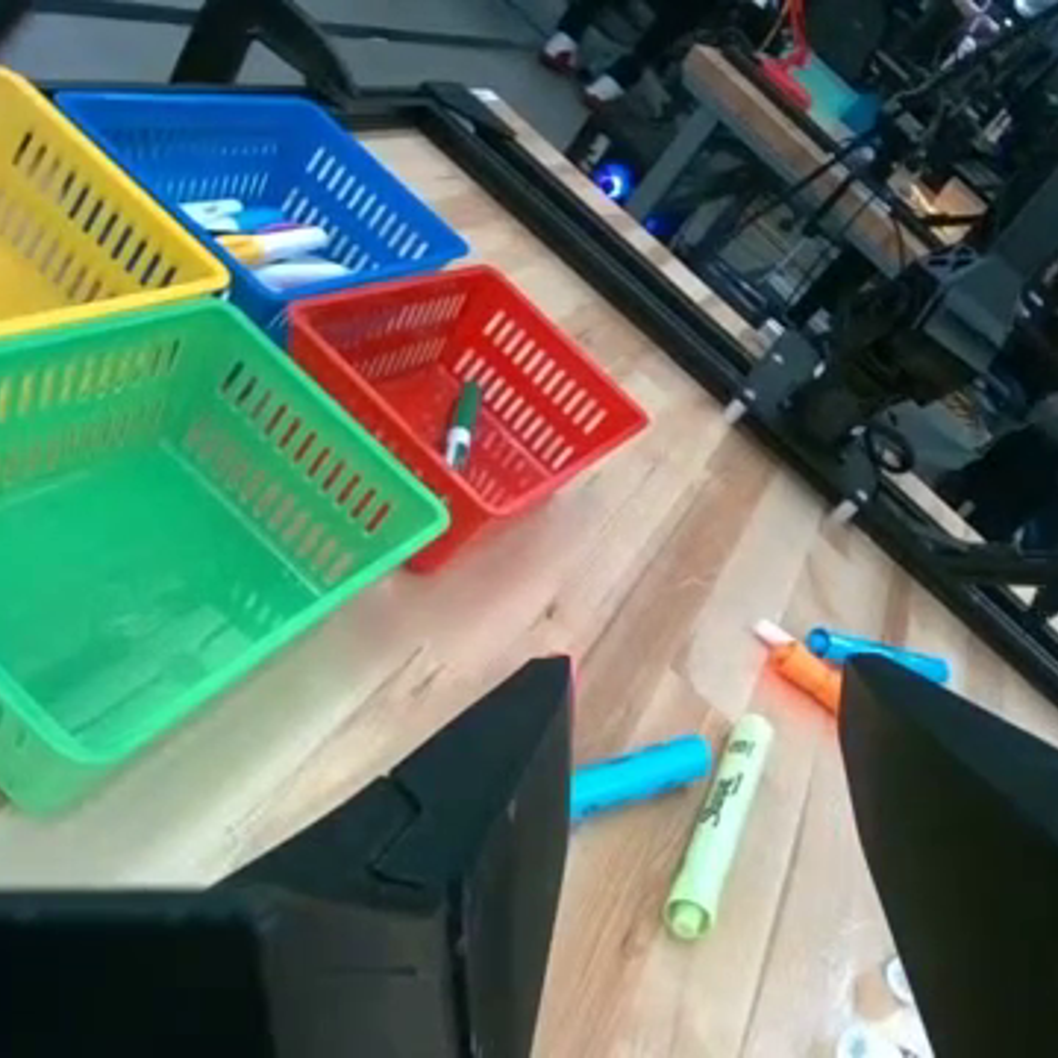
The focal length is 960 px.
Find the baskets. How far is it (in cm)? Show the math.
Position in the image: (454, 412)
Opposite edges: (409, 280), (536, 502)
Apparent size = √((536 - 409)² + (502 - 280)²) = 256 px
Real size ≈ 11.7 cm
Depth = focal length × real size / apparent size = 960 × 11.7 / 256 = 43.9 cm
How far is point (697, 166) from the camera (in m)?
2.074
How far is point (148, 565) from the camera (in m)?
0.304
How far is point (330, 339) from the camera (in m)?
0.388
